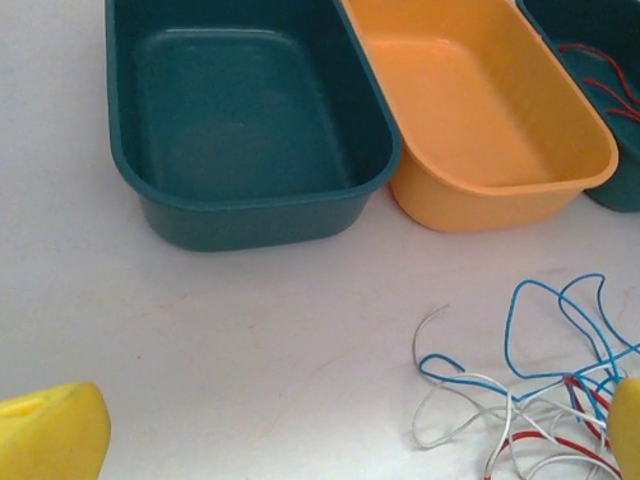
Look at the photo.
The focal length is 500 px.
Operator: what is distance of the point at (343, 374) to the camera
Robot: The point at (343, 374) sits about 28.5 centimetres away.
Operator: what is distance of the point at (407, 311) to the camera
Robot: The point at (407, 311) sits about 31.3 centimetres away.
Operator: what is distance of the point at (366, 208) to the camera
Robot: The point at (366, 208) sits about 35.3 centimetres away.
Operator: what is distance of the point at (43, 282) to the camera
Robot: The point at (43, 282) sits about 28.6 centimetres away.
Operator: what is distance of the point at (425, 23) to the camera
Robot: The point at (425, 23) sits about 45.8 centimetres away.
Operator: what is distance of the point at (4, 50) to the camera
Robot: The point at (4, 50) sits about 37.7 centimetres away.
